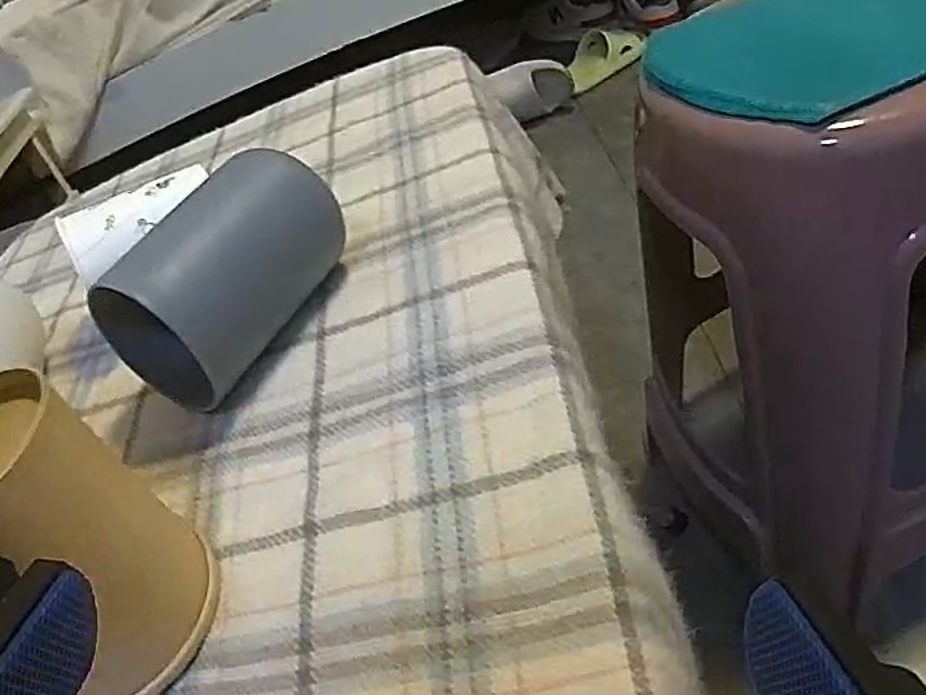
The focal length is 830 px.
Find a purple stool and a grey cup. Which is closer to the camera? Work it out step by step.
Purple stool: at (866, 244), depth ≈ 42.7 cm
Grey cup: at (219, 278), depth ≈ 31.4 cm
Comparison: 31.4 < 42.7
Answer: grey cup
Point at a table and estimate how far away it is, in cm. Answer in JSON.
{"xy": [426, 644], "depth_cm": 21.9}
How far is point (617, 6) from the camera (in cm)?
159.1
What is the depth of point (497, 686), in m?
0.20
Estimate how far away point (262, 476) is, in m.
0.30
